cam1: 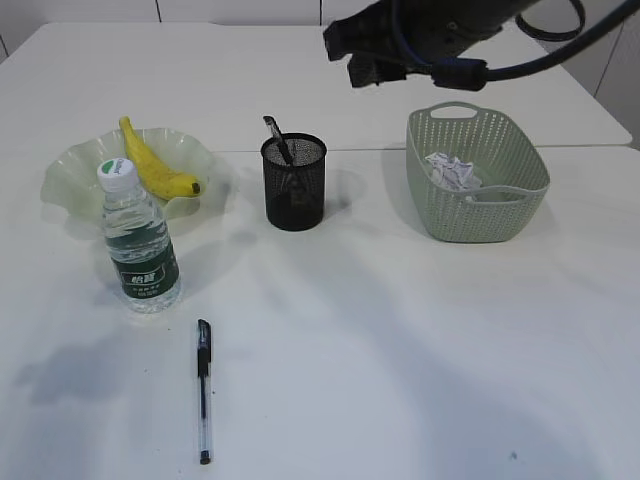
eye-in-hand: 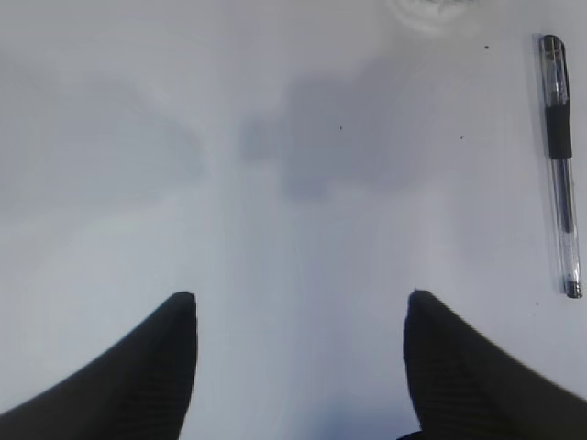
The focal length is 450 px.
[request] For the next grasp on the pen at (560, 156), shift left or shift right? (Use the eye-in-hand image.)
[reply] From what I can see, right.
